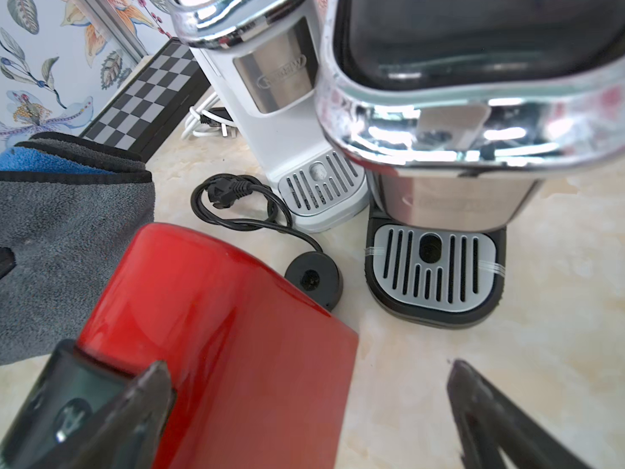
Q: up/down in my cam frame to face the white machine located at (248, 23)
Answer in a sentence.
A: The gripper should go up.
Q: Tell me the gap between the fingertips and the grey cloth located at (67, 221). Answer in a sentence.
A: It measures 226 mm.
Q: What lateral offset do the fingertips have to make up to be aligned with the white machine located at (248, 23)? Tell me briefly.
A: Approximately 32 mm to the left.
Q: Looking down the gripper's axis, how far ahead of the tips is the white machine located at (248, 23)? Tell me briefly.
A: Roughly 110 mm.
